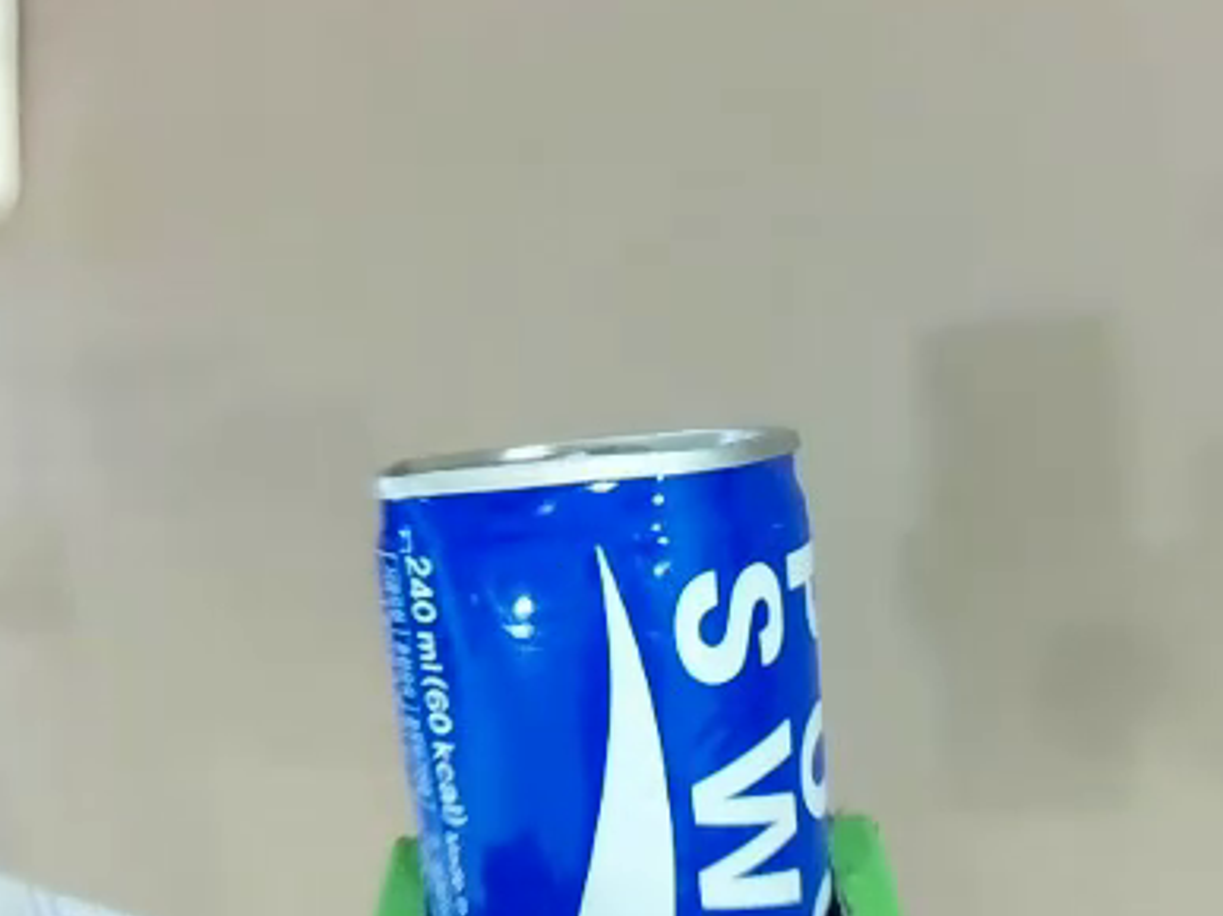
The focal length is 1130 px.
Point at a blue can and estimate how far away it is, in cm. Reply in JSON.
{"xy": [602, 614], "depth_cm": 11.1}
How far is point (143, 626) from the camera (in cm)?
44.4
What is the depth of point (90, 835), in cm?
48.9
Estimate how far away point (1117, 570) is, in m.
0.299
